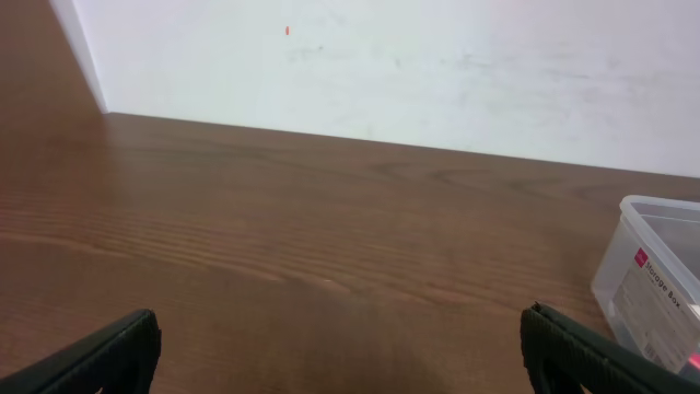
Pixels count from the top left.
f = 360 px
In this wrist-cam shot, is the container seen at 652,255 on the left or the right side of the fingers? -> Right
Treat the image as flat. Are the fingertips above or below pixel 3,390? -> Above
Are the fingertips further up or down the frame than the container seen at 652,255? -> Down
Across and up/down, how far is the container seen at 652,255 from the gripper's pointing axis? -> 8.5 inches to the right and 3.0 inches down
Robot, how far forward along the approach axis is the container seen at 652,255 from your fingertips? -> 5.4 inches
